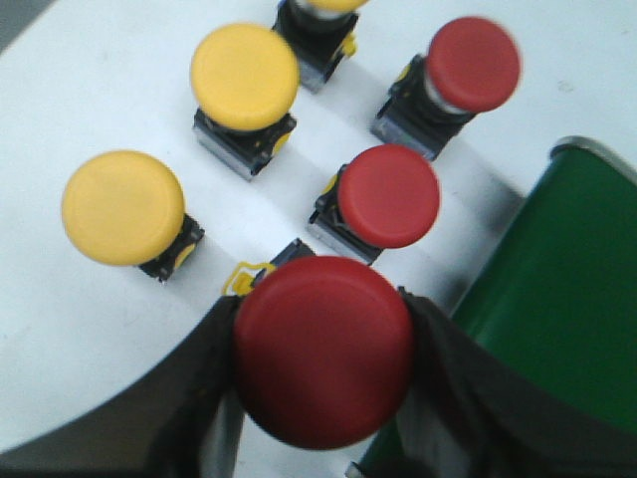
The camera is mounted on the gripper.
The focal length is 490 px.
Input: Depth-wise, the spot at (324, 412) or the spot at (532, 86): which comes first? Tell me briefly.
Output: The nearer one is the spot at (324, 412).
Input: Depth-wise, the spot at (366, 121) or the spot at (242, 354): which comes first? Tell me briefly.
Output: The nearer one is the spot at (242, 354).
Input: Depth-wise, the spot at (161, 96) or the spot at (547, 381): which comes first? Tell me briefly.
Output: The nearer one is the spot at (547, 381).
Input: Any idea how far the spot at (366, 121) is from the spot at (532, 86)? Round it. Tell me briefly.
Output: Roughly 10 centimeters.
Input: I want to know how far the spot at (163, 160) is from the camera. Round it. Tell me briefly.
Output: Depth: 24 centimeters.
